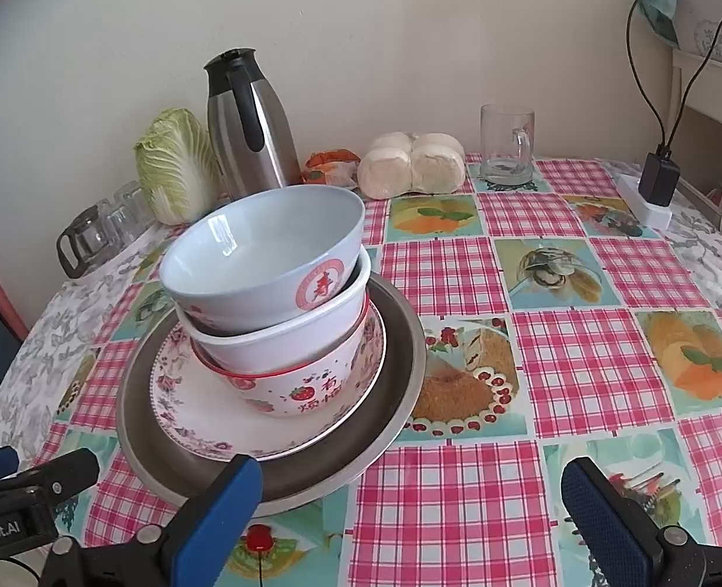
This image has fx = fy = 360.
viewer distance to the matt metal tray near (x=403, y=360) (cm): 22.6
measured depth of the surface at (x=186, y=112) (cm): 50.5
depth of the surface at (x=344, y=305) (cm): 17.3
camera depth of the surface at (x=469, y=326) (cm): 29.6
